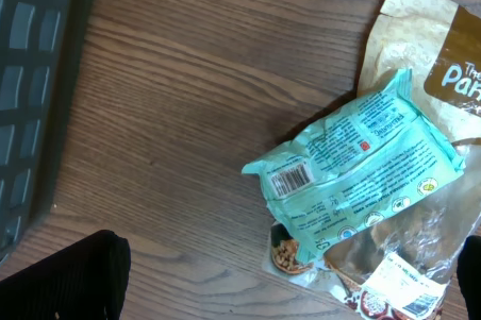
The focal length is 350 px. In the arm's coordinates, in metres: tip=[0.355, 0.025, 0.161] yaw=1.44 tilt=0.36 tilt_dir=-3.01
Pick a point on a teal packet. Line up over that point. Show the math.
Teal packet: at (369, 160)
Spot straight below the gripper: (307, 158)
Offset right in the picture ≈ 0.039 m
Offset up in the picture ≈ 0.002 m
Picture right, in the arm's axes = (cos(yaw), sin(yaw)) = (cos(1.44), sin(1.44)) = (0.130, 0.991)
Picture up, in the arm's axes = (-sin(yaw), cos(yaw)) = (-0.991, 0.130)
Move = offset right × picture right + offset up × picture up = 0.039 × (0.130, 0.991) + 0.002 × (-0.991, 0.130) = (0.003, 0.039) m
Goal = tip + move = (0.355, 0.025) + (0.003, 0.039) = (0.358, 0.064) m
Distance to move = √(0.003² + 0.039²) = 0.039 m
Lined up before moving (within 0.02 m)? 0.039 ≥ 0.02, so no
